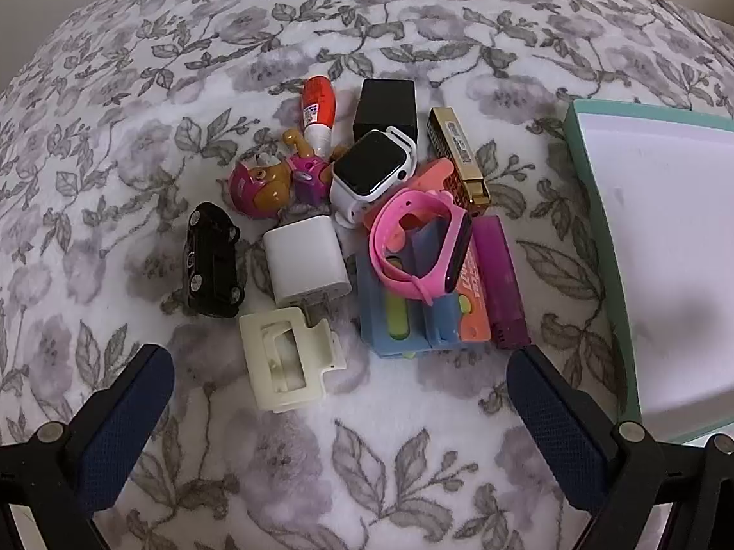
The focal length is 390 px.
Suppose the smartwatch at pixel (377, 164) is rotated so it points at the black toy car. Does it then point right or left in the camera's view? -> left
If the goal is to get the black toy car farther from the photo's vertical midline, should I tap its right or left side? -> right
In pixel coordinates with the origin at the top-left and y increasing downward, which has the smaller y value: the smartwatch or the black toy car? -> the smartwatch
